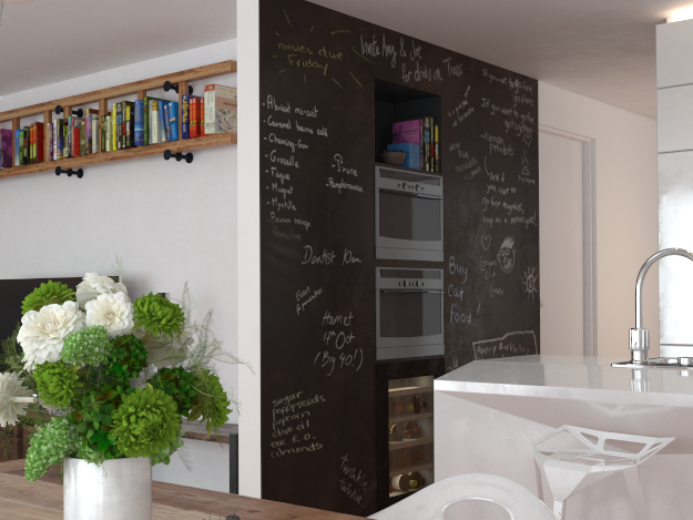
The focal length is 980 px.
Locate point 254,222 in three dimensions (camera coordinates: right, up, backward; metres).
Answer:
(-0.40, 0.16, -4.31)

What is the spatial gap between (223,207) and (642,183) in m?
3.64

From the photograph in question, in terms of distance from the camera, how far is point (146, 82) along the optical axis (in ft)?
17.8

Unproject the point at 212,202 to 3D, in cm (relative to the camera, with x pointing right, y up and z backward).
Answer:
(-72, 31, -528)

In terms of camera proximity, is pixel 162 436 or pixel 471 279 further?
pixel 471 279

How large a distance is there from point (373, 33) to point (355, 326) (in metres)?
1.46

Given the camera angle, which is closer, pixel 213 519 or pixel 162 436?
pixel 162 436

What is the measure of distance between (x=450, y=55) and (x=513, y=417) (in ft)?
9.53

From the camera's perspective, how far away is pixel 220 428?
4.95 meters

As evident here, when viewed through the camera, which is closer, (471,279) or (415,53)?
(415,53)

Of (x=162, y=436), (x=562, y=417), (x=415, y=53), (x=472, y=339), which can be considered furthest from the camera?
(x=472, y=339)

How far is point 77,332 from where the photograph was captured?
140 cm

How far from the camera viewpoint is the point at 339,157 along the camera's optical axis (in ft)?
15.4

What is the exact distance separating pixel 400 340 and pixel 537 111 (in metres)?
2.01

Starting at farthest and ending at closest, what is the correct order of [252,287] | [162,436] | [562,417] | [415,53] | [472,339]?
[472,339], [415,53], [252,287], [562,417], [162,436]

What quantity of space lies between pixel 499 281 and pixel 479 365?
2333mm

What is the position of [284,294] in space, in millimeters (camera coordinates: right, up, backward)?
(-276, -153, -4380)

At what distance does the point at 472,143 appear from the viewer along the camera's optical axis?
5.60m

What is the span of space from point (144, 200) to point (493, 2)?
2288 mm

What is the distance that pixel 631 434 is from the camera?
2.81m

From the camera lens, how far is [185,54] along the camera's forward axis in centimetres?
545

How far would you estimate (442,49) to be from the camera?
17.7 ft

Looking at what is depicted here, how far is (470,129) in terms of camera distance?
5.59 metres
